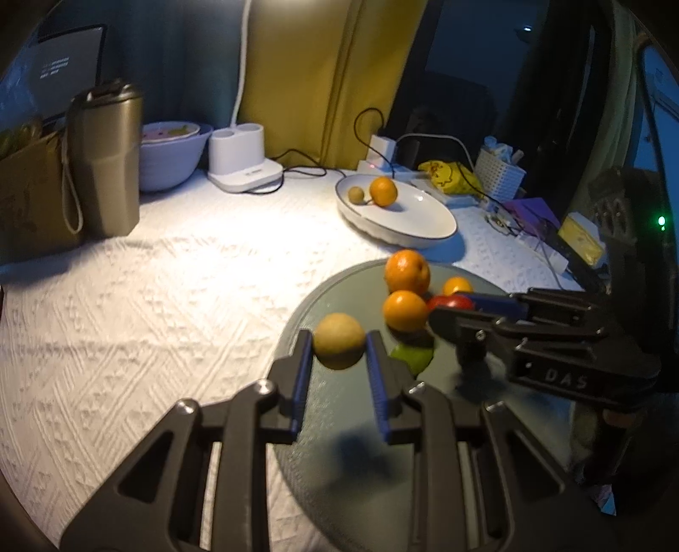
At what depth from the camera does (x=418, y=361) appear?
0.608 ft

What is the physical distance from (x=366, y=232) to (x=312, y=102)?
0.24m

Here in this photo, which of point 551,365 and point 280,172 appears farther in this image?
point 280,172

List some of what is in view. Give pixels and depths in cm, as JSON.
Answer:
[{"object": "tan round fruit", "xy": [338, 346], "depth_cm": 11.0}]

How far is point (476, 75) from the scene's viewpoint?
47.7 cm

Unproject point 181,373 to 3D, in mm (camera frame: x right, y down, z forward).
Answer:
(-103, 65, 140)

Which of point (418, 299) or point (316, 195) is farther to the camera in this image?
point (316, 195)

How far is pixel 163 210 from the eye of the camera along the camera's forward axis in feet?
0.86

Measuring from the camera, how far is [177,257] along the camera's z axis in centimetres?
21.3

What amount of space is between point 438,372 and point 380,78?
441mm

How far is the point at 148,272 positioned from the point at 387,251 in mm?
256

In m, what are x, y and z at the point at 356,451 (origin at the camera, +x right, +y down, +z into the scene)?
(0.012, 0.106, 0.130)

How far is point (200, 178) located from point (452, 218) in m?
0.39

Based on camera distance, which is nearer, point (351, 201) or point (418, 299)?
point (418, 299)

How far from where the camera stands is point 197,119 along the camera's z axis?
312 millimetres

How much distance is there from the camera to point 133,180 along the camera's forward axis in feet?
0.65

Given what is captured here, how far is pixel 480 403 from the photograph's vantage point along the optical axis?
0.543 feet

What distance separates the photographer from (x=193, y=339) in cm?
16.1
